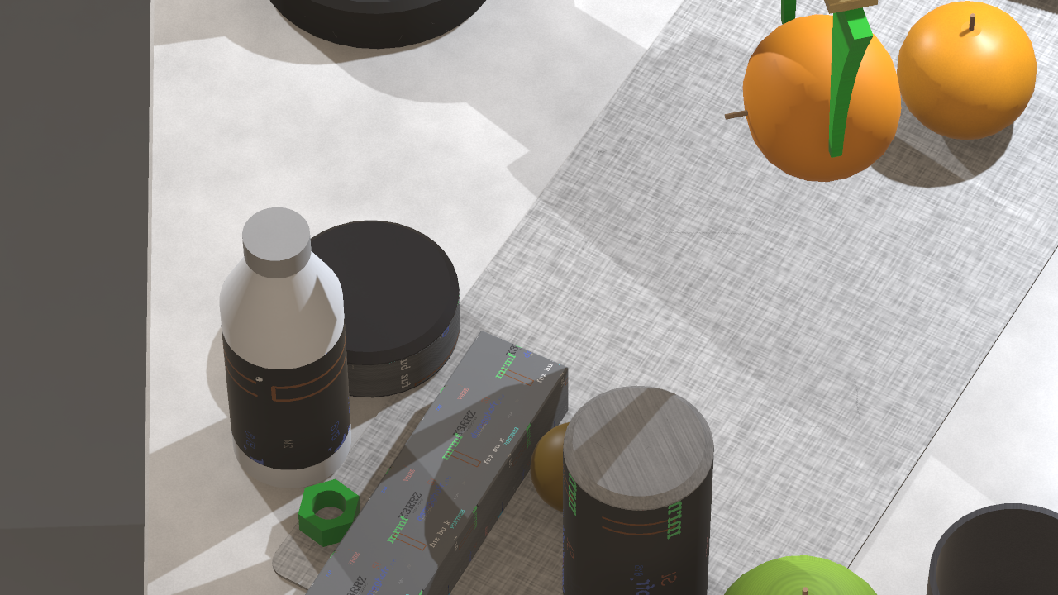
the bottle grasp width (cm) = 6
the nut span across (cm) = 3
Euclidean the nut at (321, 500)–the can at (636, 495) (cm) = 20
